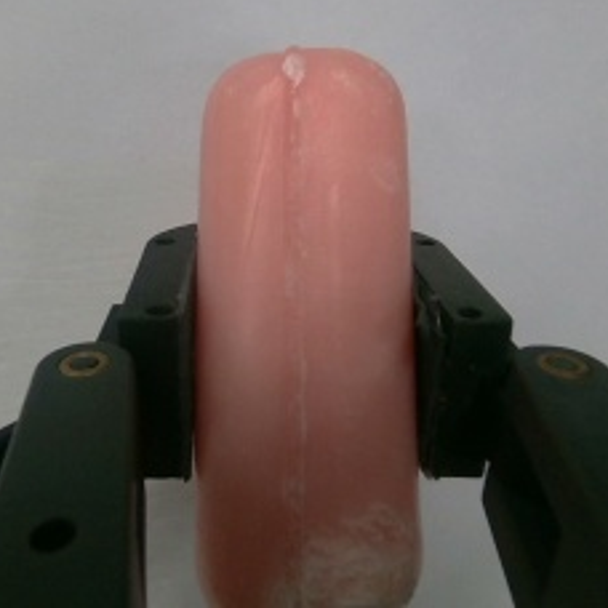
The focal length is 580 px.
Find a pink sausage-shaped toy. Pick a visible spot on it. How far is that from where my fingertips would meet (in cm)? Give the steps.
Where the fingertips would meet: at (279, 263), depth ~ 10.8 cm
Pink sausage-shaped toy: at (305, 457), depth ~ 6.5 cm
Forward = object depth - fingertip depth = 6.5 - 10.8 = -4.3 cm
Right of the fingertips ~ 0.1 cm
Down from the fingertips ~ 2.4 cm
Total distance = sqrt(forward**2 + right**2 + down**2) = sqrt((-4.3)**2 + 0.1**2 + 2.4**2) = 4.9 cm
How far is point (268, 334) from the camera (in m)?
0.07
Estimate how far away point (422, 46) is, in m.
0.14
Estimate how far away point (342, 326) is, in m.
0.07
